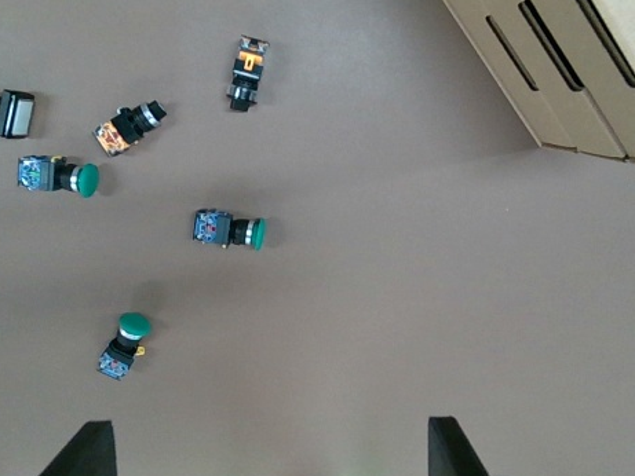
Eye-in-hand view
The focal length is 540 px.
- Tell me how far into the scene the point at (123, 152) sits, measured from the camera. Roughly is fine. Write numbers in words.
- fifty-nine centimetres
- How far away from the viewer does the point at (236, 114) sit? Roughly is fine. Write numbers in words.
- sixty centimetres
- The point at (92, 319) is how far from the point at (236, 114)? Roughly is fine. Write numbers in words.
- thirty-one centimetres
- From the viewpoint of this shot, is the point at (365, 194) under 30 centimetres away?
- nope
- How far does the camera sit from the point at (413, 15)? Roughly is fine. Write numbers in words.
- fifty-eight centimetres
